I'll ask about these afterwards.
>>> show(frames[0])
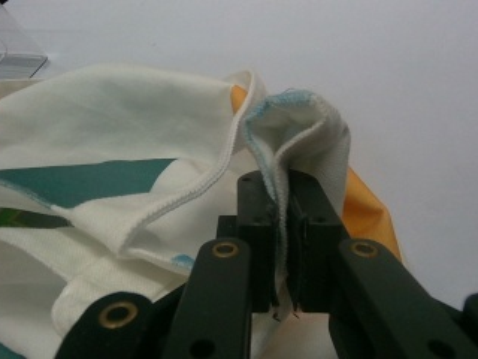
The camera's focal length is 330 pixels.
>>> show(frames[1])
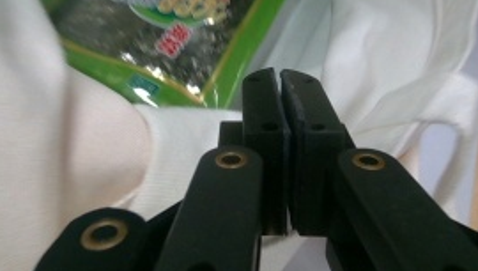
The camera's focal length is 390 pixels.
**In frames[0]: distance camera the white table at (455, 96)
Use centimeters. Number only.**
22.8

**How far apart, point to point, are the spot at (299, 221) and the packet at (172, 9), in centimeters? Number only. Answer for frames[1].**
13.7

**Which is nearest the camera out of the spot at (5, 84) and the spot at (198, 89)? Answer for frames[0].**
spot at (198, 89)

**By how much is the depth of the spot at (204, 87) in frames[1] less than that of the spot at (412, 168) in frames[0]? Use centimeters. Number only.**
3.5

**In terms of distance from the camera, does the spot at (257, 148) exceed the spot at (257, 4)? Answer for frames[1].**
No.

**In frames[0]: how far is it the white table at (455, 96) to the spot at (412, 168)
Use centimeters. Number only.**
7.1

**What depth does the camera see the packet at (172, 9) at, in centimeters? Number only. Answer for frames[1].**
18.7

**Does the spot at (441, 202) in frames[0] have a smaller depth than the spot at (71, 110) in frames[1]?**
No.

